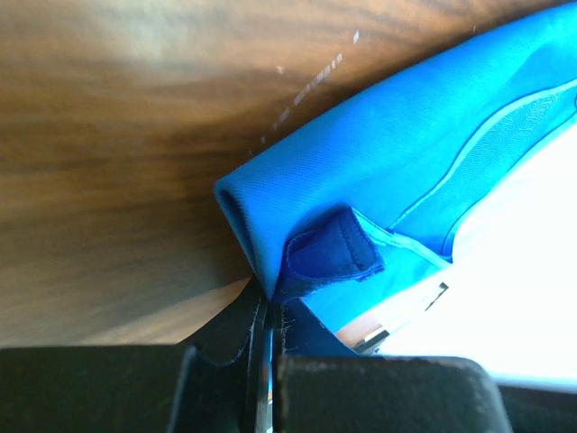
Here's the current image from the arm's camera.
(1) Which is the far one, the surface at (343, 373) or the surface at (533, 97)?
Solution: the surface at (533, 97)
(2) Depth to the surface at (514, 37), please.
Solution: about 0.127 metres
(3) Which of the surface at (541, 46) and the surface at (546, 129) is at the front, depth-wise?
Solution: the surface at (541, 46)
